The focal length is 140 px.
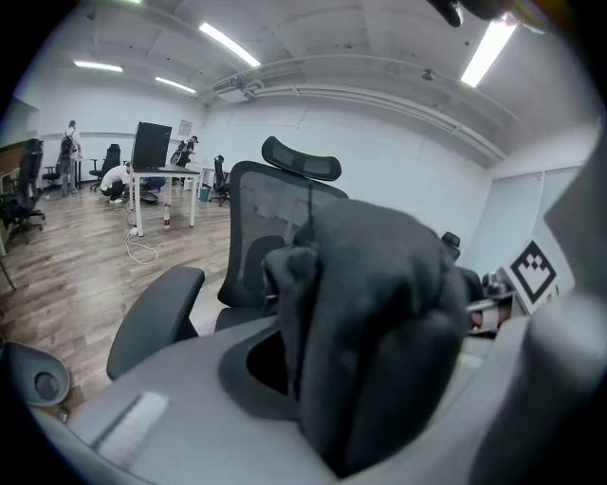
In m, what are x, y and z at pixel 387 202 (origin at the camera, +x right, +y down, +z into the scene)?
(1.454, -0.712, 2.321)

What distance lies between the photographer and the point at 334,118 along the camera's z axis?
2.335 meters

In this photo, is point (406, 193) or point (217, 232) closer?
point (217, 232)

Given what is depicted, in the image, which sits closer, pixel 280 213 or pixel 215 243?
pixel 280 213

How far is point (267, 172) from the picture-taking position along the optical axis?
527 mm

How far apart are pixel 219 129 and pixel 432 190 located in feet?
19.297

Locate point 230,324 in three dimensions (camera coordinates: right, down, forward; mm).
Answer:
(-269, 297, 435)

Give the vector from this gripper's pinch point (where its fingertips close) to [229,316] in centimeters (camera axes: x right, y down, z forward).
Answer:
(-29.5, 23.1, 35.6)

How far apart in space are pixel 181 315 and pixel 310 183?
2.009 feet

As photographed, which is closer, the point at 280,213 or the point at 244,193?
the point at 244,193

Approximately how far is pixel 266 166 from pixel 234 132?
4381 millimetres

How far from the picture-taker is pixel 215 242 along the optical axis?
1.603m

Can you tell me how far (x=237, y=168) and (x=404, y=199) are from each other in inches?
105.61

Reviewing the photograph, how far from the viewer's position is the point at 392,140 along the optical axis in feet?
6.715

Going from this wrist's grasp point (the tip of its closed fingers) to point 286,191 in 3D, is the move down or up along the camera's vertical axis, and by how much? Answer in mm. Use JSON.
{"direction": "up", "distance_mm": 257}

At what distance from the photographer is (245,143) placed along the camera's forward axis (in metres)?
3.202

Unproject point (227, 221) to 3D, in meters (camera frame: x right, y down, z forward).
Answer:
(-1.370, -0.357, 2.281)

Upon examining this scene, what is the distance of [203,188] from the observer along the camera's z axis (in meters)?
2.759

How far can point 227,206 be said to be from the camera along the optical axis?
297.4 centimetres

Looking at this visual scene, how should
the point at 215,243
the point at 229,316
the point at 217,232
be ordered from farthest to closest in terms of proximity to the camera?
1. the point at 217,232
2. the point at 215,243
3. the point at 229,316

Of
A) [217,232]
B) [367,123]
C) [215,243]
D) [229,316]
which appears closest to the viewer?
[229,316]

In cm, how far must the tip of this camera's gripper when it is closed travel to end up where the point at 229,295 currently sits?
51.1

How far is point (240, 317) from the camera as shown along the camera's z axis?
47.9cm

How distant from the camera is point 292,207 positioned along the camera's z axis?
1.872 feet

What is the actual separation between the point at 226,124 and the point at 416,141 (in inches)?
197.88

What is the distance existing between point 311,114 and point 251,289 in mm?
3544

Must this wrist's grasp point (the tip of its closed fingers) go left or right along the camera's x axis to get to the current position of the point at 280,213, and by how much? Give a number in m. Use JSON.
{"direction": "left", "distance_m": 0.110}
